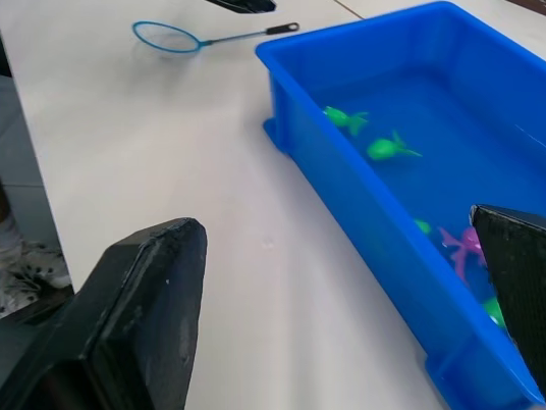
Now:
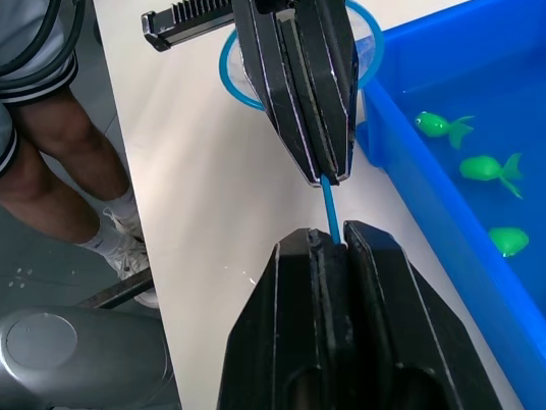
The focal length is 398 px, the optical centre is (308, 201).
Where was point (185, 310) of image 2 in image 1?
hidden
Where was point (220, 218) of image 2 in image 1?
[140, 200]
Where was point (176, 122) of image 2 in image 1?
[91, 117]
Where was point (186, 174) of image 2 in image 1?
[103, 162]
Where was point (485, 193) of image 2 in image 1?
[382, 168]
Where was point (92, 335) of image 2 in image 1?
out of view
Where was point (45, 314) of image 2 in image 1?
out of view
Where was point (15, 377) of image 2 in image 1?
out of view
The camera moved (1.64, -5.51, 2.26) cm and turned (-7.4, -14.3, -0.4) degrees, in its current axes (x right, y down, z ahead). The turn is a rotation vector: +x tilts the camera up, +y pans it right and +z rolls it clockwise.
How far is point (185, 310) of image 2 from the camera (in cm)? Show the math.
Same point in image 1: hidden, so can't triangulate
Depth ~ 26.5 cm
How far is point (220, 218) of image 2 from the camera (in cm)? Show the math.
Same point in image 1: (140, 200)
Lens distortion: small
Corrected for the turn = (140, 200) rotated by (7.4, 14.3, 0.4) degrees = (247, 149)
Shift in y = 149 - 218 = -69 px
Pixels from centre = 149 - 201 = -52 px
Depth = (focal length * move down - pixels from centre * move ahead) / shift = (398 * (-5.51) - (-52) * 2.26) / (-69) = (-2192.98 - (-117.52)) / (-69) = -2075.46 / (-69) = 30.1 cm
